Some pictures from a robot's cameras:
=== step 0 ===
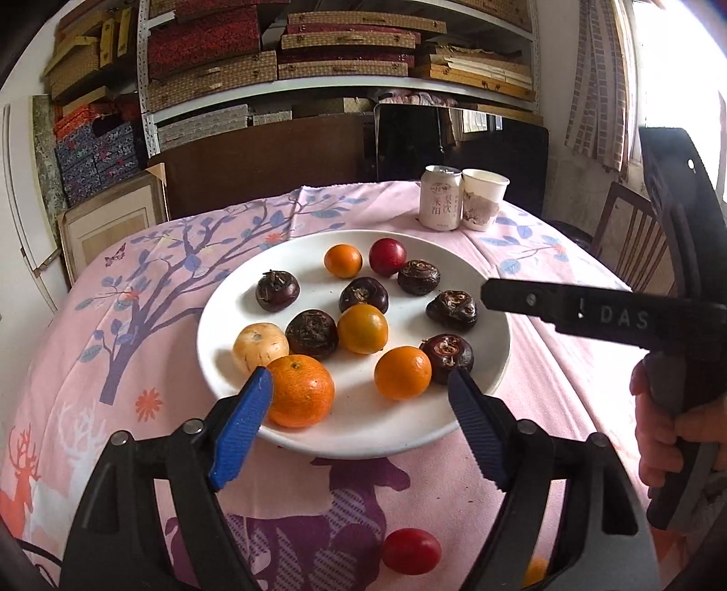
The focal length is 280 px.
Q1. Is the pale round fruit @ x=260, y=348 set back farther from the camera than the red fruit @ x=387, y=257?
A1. No.

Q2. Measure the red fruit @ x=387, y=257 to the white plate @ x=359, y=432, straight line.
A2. 17.3cm.

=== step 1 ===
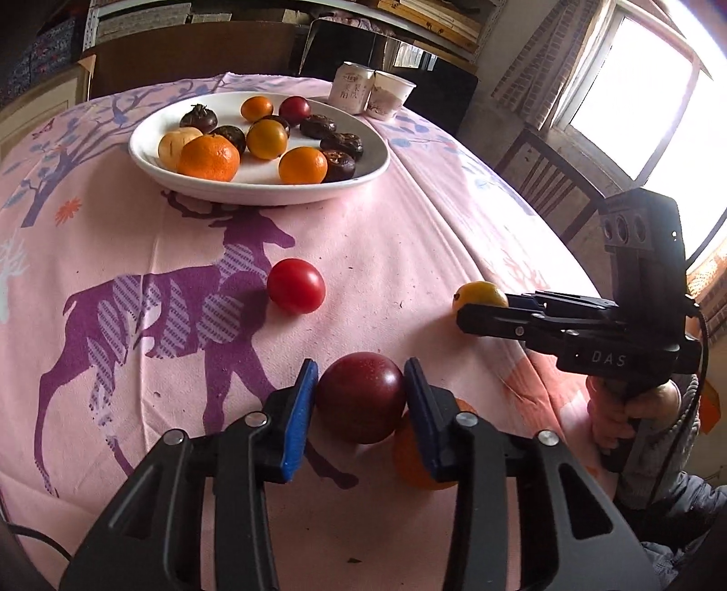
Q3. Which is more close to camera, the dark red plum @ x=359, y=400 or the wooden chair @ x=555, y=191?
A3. The dark red plum.

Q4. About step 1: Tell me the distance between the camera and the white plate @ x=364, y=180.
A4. 19.2cm.

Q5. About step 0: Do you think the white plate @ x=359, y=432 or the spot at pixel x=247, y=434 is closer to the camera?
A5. The spot at pixel x=247, y=434.

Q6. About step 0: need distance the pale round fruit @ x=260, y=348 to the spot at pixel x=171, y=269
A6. 26.2cm.

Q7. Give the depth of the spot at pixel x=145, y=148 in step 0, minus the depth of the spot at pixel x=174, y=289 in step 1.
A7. 64.0cm.

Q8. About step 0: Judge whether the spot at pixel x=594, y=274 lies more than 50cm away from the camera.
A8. No.

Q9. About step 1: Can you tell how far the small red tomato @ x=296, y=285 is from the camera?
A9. 13.8cm.

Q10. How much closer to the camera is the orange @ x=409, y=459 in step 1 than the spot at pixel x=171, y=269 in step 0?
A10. 23.1cm.

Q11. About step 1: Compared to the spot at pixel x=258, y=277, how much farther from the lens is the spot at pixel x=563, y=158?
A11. 46.2cm.

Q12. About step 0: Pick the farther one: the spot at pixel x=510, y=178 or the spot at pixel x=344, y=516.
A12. The spot at pixel x=510, y=178.

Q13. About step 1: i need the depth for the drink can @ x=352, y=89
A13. 35.5cm.

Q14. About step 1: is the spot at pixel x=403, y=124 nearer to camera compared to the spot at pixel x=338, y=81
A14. No.

